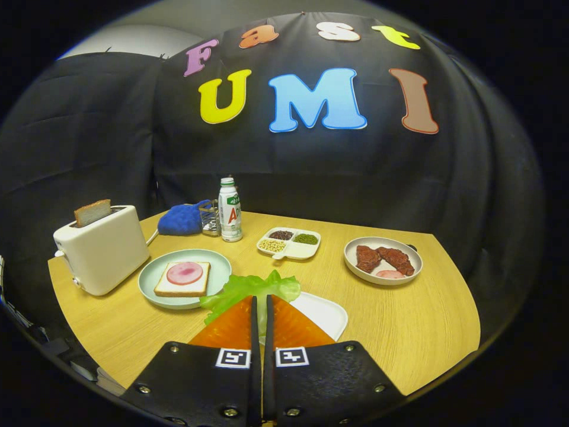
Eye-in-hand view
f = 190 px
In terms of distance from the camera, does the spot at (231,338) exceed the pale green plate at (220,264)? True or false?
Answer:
false
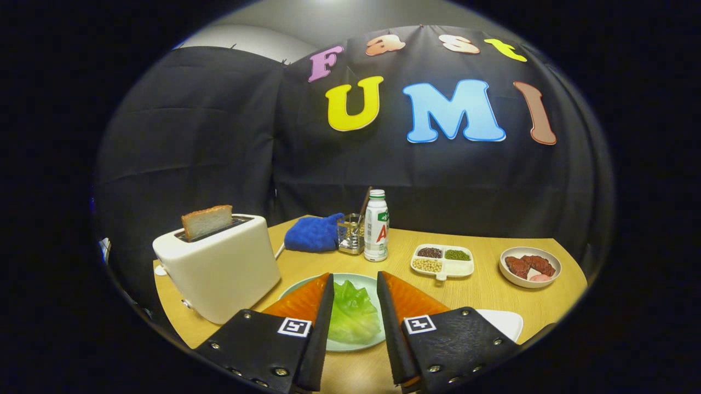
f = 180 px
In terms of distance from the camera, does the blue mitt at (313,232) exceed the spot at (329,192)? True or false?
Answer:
false
